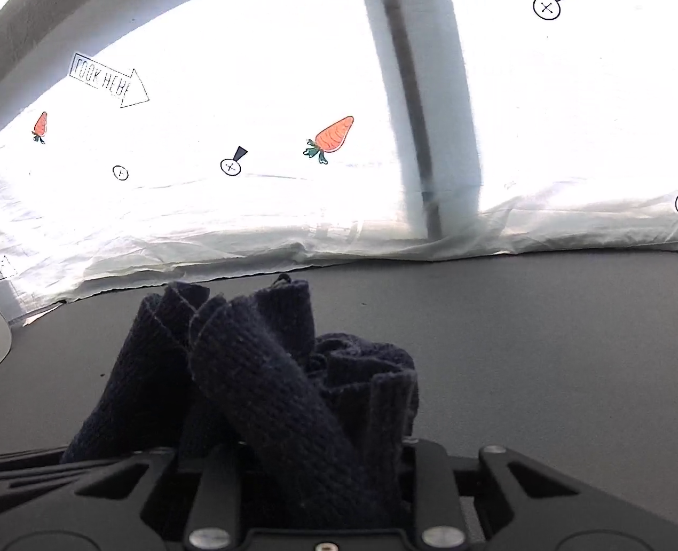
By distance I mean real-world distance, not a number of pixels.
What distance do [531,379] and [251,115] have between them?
390 millimetres

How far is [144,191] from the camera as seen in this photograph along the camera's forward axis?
52.8cm

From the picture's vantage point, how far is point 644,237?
1.201 feet

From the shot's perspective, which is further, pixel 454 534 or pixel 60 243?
pixel 60 243

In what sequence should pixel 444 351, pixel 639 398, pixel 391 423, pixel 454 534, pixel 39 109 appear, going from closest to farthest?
pixel 454 534 < pixel 391 423 < pixel 639 398 < pixel 444 351 < pixel 39 109

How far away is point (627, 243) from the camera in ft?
1.221

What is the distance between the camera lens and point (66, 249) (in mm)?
614

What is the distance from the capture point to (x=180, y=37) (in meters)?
0.366

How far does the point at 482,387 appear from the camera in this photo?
284 mm

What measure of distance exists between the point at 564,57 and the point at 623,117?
9.3 cm

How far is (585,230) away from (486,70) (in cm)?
21.0

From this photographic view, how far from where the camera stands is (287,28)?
0.346m

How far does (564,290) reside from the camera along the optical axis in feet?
1.150

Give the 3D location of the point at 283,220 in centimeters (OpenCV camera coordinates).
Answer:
(-7.1, -7.1, 50.7)

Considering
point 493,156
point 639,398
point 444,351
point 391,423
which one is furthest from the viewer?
point 493,156

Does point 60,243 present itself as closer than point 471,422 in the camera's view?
No

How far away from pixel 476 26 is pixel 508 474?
37.4cm

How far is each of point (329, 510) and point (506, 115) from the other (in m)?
0.389

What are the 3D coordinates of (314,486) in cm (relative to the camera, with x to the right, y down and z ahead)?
(-0.5, 4.4, 7.5)

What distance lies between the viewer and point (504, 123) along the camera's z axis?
35.7 cm

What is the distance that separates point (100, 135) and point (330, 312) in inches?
16.38

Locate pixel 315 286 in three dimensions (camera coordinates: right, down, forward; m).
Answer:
(-0.026, 0.013, 0.452)

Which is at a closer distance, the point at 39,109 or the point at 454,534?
the point at 454,534
